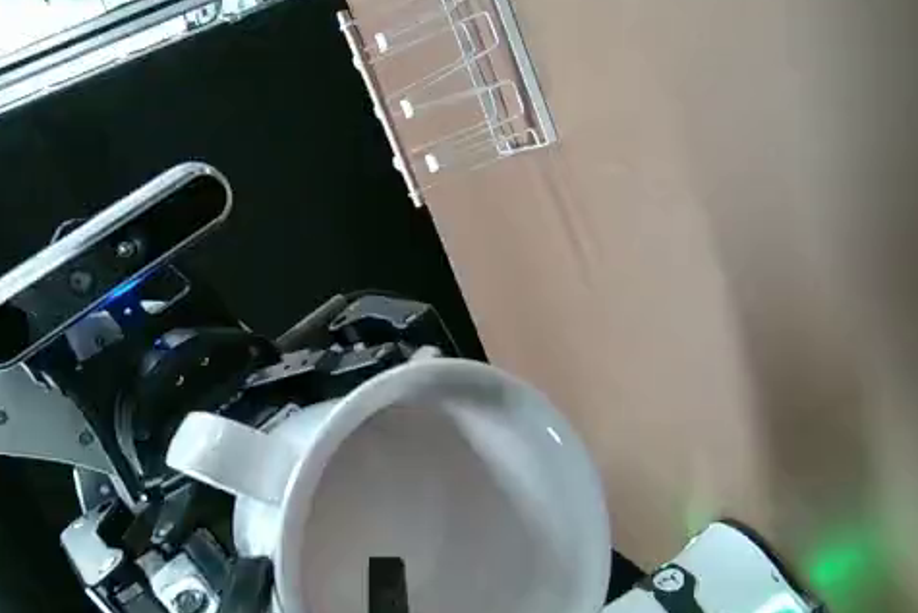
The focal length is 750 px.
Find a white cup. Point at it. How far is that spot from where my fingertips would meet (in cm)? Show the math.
Where the fingertips would meet: pixel (323, 592), depth ≈ 15.6 cm
White cup: pixel (445, 467), depth ≈ 19.4 cm
Forward = object depth - fingertip depth = 19.4 - 15.6 = 3.8 cm
Right of the fingertips ≈ 3.0 cm
Down from the fingertips ≈ -1.9 cm
Distance = sqrt(forward^2 + right^2 + down^2) = sqrt(3.8^2 + 3.0^2 + (-1.9)^2) = 5.2 cm
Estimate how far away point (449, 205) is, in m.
1.32
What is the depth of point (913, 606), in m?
0.71
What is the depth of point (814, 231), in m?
0.62
